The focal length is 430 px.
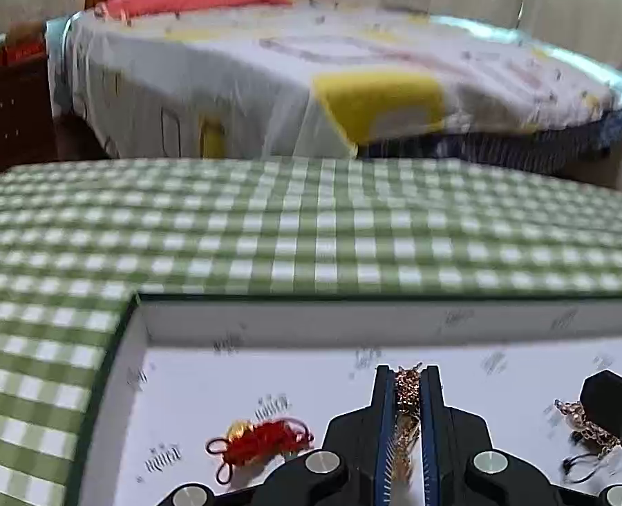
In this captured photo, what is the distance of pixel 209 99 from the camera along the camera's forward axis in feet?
2.04

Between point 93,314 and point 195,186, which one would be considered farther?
point 195,186

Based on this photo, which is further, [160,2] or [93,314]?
[160,2]

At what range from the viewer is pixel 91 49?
1.25 meters

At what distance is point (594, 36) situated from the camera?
117.2cm

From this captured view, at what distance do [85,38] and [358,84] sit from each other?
145.0 cm

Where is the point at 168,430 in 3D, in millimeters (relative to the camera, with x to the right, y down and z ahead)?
(-71, 82, 183)

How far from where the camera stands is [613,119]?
1118 mm

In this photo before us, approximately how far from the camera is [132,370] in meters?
0.20

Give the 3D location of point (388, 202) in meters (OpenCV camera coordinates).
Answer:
(0.063, -0.043, 0.349)

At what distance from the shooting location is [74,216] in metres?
0.34

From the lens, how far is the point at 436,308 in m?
0.22

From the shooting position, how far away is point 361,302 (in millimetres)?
217

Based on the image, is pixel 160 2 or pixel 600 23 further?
pixel 160 2

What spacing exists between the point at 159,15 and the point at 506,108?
150.0 centimetres

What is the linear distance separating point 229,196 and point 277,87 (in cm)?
19.7

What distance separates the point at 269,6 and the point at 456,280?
6.686 ft

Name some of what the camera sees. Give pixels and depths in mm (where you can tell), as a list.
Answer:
- bed [339,78]: 488 mm
- red knotted charm [260,441]: 172 mm
- white-lined jewelry tray [339,323]: 221 mm
- gold chain [406,417]
